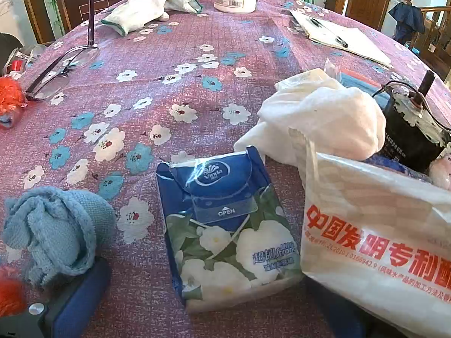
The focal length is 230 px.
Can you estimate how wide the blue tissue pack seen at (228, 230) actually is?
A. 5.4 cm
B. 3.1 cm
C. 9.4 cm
A. 5.4 cm

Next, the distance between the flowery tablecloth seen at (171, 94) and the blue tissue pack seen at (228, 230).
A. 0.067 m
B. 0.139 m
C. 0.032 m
B. 0.139 m

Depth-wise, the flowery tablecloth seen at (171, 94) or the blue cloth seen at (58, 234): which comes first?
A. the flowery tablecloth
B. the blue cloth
B. the blue cloth

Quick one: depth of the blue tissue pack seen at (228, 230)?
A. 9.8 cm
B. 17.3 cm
A. 9.8 cm

